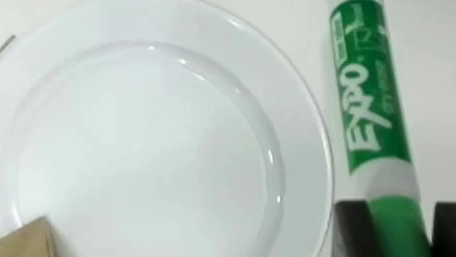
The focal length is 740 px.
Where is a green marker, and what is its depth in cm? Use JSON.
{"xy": [378, 157], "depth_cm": 18.8}
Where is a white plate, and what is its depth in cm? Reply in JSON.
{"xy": [142, 137], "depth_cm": 35.7}
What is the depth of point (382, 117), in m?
0.196
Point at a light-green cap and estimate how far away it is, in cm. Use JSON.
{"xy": [396, 212], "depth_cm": 17.6}
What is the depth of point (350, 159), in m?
0.196
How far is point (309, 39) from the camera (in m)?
0.355
